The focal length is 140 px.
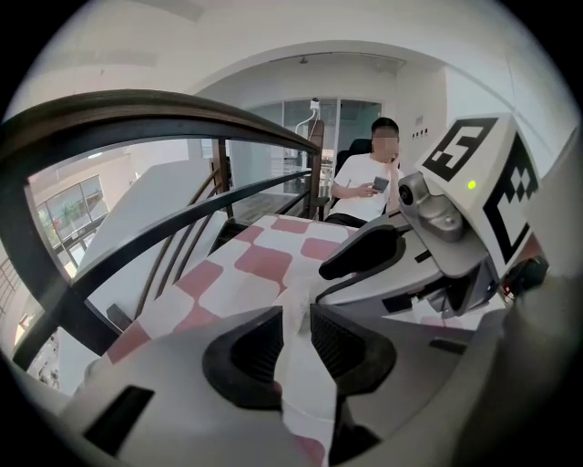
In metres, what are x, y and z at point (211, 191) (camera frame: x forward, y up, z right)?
(1.754, 0.637, -1.186)

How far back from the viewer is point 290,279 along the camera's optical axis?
186 millimetres

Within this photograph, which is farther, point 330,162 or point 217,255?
point 330,162

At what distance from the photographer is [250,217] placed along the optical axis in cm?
228.0

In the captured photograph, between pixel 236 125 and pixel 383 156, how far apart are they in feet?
2.925

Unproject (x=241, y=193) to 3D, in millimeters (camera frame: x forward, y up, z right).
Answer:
(391, 129, -159)

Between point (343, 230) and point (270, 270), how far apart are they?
0.202m

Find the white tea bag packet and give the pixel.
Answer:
(305, 392)

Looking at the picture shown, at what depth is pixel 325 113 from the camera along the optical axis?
2.425 metres

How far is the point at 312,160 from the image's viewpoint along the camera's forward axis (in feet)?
3.766

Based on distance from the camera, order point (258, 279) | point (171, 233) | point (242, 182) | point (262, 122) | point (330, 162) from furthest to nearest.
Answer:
point (242, 182) > point (330, 162) > point (262, 122) > point (171, 233) > point (258, 279)

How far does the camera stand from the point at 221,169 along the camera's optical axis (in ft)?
5.699

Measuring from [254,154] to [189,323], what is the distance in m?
4.192

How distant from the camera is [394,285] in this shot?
7.4 centimetres

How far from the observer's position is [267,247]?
0.811 ft

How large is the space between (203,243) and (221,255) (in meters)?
1.943

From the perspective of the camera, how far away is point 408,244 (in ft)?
0.282

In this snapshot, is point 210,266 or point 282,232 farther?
point 282,232
